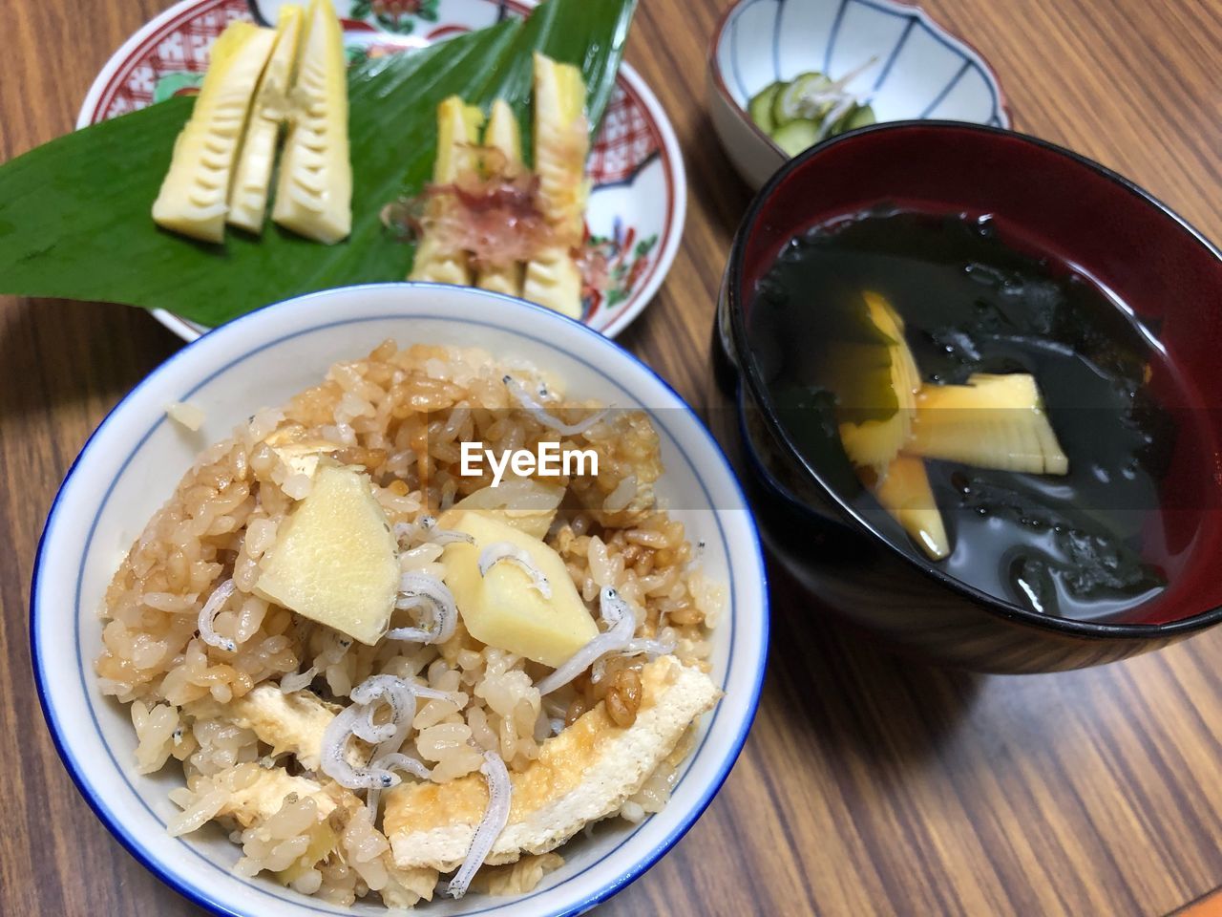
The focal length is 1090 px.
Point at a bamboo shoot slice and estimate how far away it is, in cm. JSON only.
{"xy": [558, 183], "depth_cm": 25.7}
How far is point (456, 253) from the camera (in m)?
0.24
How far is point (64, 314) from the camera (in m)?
0.21
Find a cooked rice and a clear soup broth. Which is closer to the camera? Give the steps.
Cooked rice: at (278, 645), depth ≈ 15.4 cm
Clear soup broth: at (968, 337), depth ≈ 19.5 cm
Compare the depths: 15.4 < 19.5
Closer: cooked rice
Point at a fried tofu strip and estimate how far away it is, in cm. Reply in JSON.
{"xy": [554, 779], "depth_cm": 15.2}
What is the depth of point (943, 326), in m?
0.20
